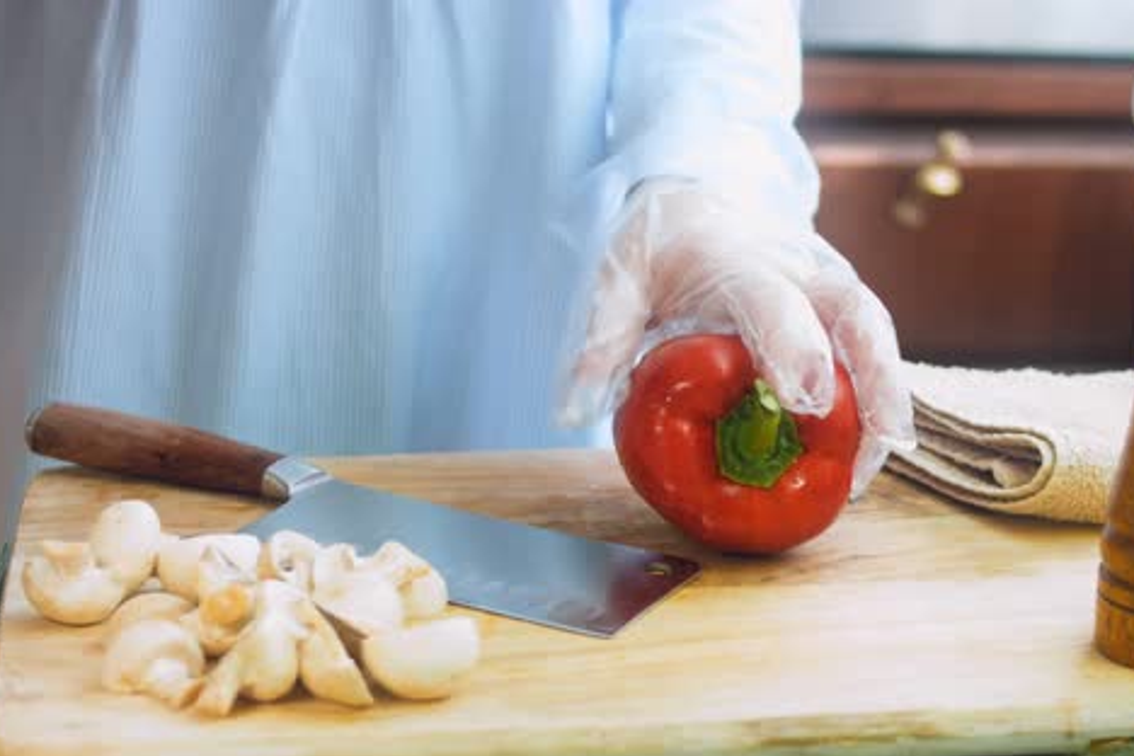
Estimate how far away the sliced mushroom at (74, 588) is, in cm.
106.6
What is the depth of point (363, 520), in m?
1.176
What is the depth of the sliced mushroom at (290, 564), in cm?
106.2
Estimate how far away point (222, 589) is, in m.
1.016
